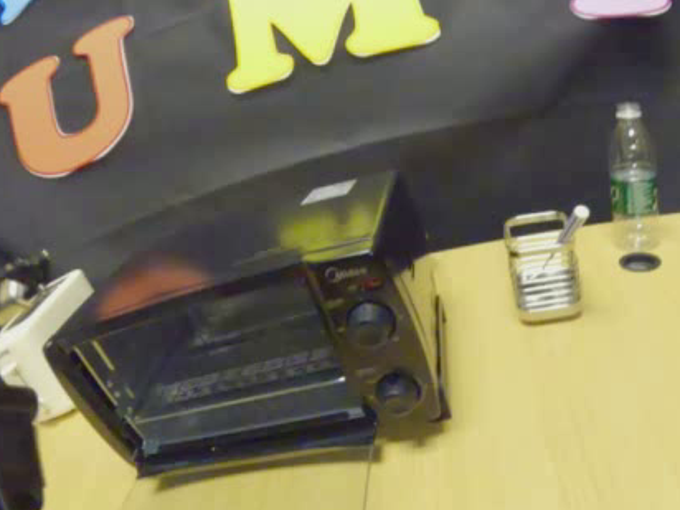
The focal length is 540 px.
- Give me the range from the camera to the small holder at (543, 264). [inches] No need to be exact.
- roughly 22 inches
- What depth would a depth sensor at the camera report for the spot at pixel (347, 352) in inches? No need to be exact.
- roughly 17 inches
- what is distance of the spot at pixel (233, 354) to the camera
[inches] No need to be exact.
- roughly 24 inches
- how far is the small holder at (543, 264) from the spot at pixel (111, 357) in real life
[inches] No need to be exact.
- roughly 19 inches
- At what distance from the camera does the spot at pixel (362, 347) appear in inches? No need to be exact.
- roughly 16 inches
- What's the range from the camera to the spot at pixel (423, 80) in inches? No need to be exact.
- roughly 33 inches
